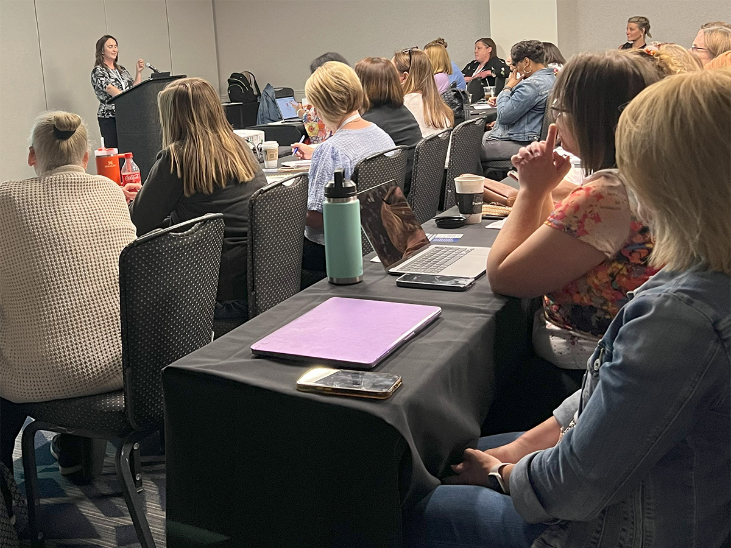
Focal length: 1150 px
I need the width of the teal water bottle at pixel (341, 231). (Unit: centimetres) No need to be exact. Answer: Roughly 6 centimetres.
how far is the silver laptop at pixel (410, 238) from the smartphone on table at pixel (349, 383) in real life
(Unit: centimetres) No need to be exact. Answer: Roughly 69 centimetres.
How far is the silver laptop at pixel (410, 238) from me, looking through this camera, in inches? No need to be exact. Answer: Roughly 93 inches.
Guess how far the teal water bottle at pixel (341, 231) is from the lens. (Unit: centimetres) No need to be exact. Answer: Roughly 215 centimetres.
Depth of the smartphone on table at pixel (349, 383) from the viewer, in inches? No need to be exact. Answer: Roughly 68 inches.
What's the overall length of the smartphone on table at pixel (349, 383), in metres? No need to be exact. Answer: Roughly 0.16 metres.
